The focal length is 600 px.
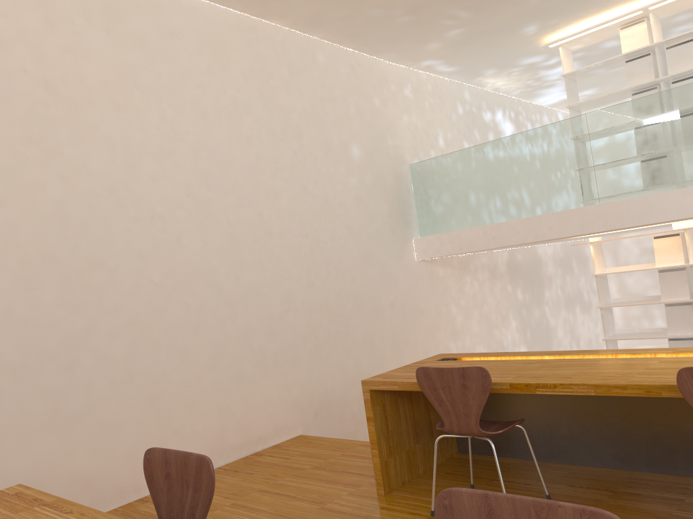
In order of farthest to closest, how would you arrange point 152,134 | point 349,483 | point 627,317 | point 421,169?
1. point 627,317
2. point 421,169
3. point 152,134
4. point 349,483

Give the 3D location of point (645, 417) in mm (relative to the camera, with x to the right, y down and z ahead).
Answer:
(1458, 772, 2921)

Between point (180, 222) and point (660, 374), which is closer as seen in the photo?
point (660, 374)

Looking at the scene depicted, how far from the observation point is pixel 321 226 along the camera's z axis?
514 centimetres

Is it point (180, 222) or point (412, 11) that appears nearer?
point (180, 222)

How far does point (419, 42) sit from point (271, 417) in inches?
147

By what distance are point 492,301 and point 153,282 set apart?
14.4 ft

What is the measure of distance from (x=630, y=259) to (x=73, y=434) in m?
8.92

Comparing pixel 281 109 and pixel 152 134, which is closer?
pixel 152 134

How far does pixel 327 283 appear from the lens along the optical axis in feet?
16.8

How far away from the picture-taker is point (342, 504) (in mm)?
3090

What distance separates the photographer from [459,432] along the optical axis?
2710 millimetres

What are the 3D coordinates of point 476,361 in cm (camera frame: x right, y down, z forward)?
(71, 55, 327)

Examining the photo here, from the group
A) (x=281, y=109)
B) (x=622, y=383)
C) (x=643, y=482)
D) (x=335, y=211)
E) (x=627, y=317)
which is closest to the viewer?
(x=622, y=383)

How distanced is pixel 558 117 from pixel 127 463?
8115 millimetres

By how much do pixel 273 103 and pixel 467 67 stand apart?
9.22 feet

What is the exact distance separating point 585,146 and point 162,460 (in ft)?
14.2

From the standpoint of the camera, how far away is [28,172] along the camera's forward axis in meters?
3.43

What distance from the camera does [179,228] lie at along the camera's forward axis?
162 inches

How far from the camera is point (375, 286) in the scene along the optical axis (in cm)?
556

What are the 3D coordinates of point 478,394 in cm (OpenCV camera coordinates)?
(57, 58, 259)

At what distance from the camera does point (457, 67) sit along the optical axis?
262 inches

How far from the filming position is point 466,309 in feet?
21.9
